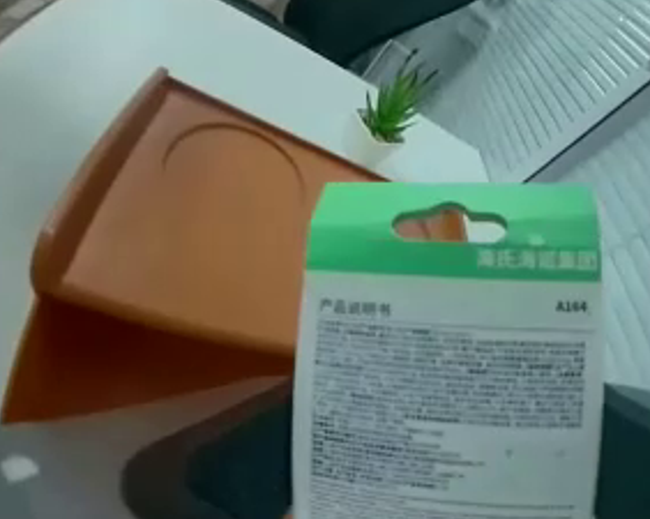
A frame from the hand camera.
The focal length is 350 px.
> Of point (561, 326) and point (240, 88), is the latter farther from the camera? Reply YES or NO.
YES.
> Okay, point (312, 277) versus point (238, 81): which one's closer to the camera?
Point (312, 277), I think.
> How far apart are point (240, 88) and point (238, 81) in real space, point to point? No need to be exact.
1 centimeter or so.
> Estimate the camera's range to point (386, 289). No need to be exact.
Close to 8 centimeters.
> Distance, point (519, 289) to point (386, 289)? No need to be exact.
roughly 3 centimeters
